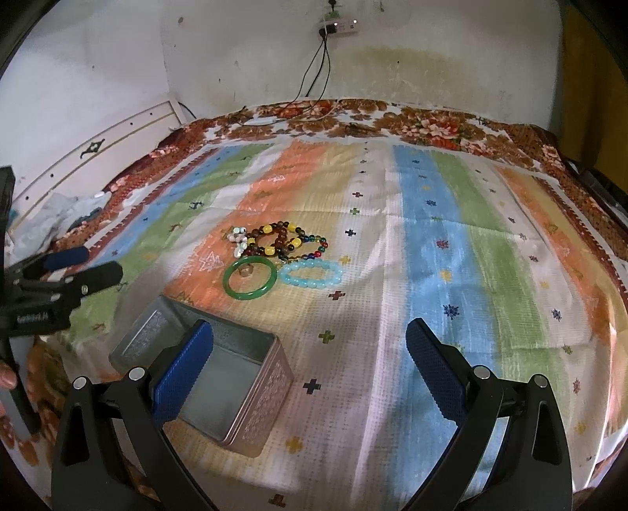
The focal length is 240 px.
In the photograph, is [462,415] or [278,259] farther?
[278,259]

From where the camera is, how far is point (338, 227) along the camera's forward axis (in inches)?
14.72

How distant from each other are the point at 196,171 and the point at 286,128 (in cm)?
40.5

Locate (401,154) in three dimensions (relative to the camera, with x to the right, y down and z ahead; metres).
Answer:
(0.248, -0.288, 0.601)

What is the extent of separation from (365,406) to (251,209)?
15.04 inches

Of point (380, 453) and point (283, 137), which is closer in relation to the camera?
point (380, 453)

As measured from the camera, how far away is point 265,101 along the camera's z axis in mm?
1005

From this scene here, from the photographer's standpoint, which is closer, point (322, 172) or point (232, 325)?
point (232, 325)

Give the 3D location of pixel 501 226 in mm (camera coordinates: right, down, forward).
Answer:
(354, -59, 351)

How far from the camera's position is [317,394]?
0.188m

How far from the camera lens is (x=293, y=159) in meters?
0.608

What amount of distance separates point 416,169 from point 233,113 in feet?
3.252

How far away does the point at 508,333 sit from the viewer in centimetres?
20.6

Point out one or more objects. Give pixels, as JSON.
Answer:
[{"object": "cloth", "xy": [412, 315]}, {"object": "small ring", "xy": [246, 271]}]

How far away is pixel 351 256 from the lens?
32.7 cm

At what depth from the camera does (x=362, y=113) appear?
84.6 centimetres

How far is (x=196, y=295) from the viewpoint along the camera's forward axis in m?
0.295

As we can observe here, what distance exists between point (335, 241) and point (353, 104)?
839 millimetres
